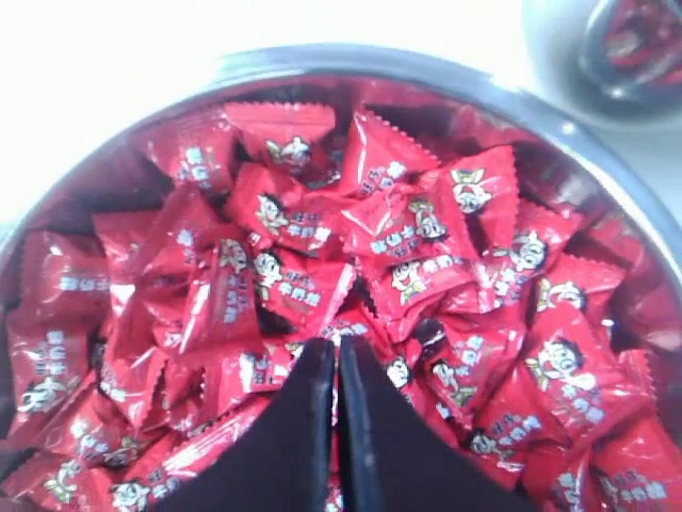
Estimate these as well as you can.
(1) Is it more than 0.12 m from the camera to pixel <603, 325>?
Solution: Yes
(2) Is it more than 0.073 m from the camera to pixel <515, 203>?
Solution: Yes
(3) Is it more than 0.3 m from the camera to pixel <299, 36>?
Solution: No
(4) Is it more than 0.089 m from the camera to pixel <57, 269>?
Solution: Yes
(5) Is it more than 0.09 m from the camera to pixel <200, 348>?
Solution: Yes
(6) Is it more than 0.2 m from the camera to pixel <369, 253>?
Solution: No
